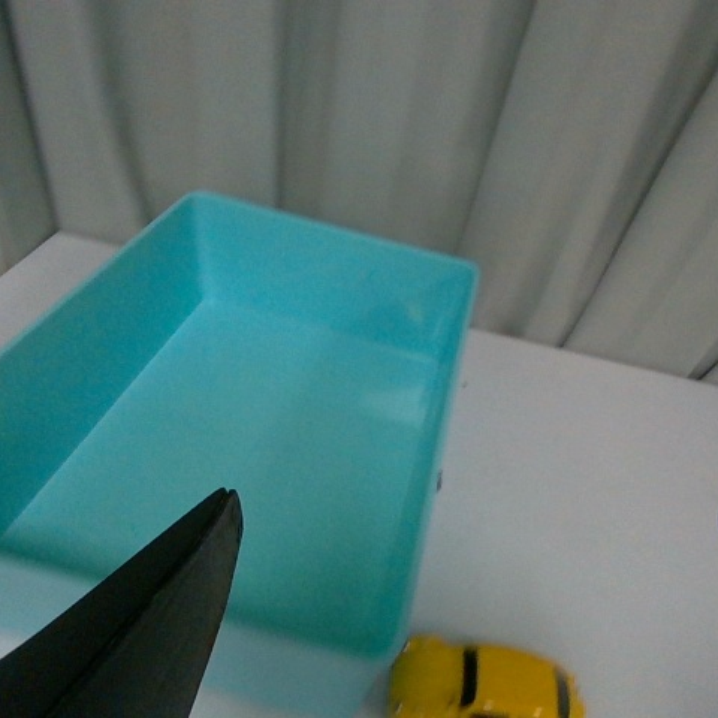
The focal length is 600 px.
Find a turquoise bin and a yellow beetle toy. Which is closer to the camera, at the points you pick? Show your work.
Turquoise bin: pixel (456, 286), depth ≈ 47.3 cm
Yellow beetle toy: pixel (486, 681), depth ≈ 29.4 cm
Depths: 29.4 < 47.3
Closer: yellow beetle toy
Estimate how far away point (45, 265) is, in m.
0.53
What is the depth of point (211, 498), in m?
0.09
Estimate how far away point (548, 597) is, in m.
0.38
